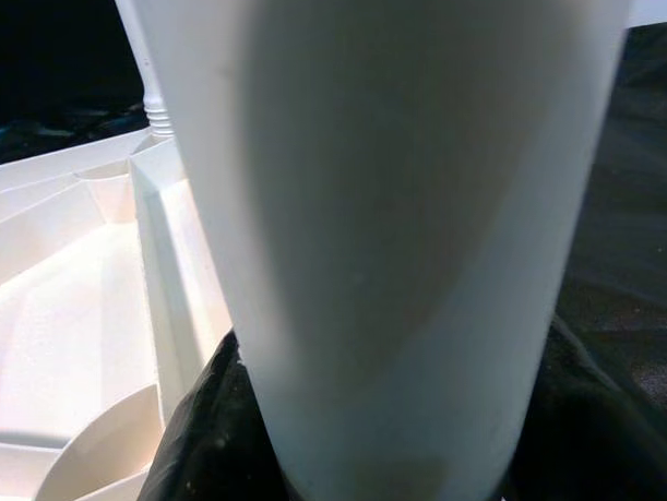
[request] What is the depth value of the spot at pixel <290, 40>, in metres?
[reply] 0.040
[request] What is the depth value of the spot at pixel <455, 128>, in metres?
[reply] 0.044
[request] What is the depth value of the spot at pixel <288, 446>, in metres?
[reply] 0.058
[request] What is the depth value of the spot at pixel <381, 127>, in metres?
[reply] 0.043
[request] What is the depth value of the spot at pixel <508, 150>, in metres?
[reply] 0.046
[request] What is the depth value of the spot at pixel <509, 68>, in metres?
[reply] 0.042
